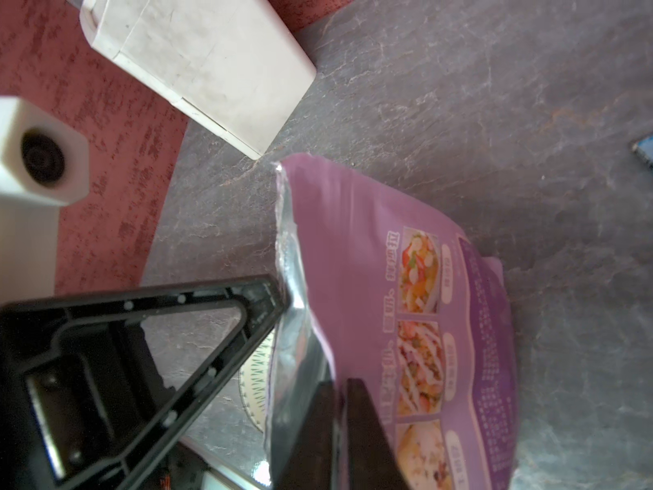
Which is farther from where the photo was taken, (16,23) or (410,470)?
(16,23)

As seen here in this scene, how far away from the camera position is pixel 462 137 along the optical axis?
1.021 ft

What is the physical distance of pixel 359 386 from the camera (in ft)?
0.29

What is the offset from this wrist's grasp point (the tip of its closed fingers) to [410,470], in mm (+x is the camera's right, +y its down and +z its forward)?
(27, 29, 6)

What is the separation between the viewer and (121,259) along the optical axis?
26.17 inches

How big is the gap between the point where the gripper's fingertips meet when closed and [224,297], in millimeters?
51

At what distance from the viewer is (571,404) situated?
0.689 ft

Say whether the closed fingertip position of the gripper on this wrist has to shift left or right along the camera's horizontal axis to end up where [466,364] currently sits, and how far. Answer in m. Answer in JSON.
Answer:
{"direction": "right", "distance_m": 0.061}

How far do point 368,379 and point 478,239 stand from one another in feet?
0.77

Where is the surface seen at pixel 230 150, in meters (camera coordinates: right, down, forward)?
(-0.198, -0.182, 0.575)

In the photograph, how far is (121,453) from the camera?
8.1 cm

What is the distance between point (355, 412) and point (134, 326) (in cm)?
9.2

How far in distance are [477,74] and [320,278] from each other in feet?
1.16

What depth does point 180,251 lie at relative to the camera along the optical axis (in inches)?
22.83

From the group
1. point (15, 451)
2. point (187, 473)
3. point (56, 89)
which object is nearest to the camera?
point (15, 451)

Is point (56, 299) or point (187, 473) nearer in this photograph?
point (56, 299)

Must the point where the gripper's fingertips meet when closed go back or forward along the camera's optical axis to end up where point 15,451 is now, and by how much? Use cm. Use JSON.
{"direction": "back", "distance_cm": 2.0}

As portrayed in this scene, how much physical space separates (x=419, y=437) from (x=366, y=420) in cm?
4.8

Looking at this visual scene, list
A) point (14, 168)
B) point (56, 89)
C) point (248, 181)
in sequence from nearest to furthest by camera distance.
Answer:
point (14, 168) < point (248, 181) < point (56, 89)

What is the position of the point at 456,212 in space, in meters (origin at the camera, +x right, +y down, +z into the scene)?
(0.142, -0.033, 0.294)

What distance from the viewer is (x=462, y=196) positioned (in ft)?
0.97

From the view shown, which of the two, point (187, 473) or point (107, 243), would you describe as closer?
point (187, 473)

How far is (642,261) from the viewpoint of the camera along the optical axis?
207 mm

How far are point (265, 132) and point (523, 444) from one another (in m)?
0.51

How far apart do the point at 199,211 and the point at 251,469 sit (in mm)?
430

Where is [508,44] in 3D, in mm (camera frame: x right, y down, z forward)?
(213, -218, 308)

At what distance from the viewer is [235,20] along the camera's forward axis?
0.37 meters
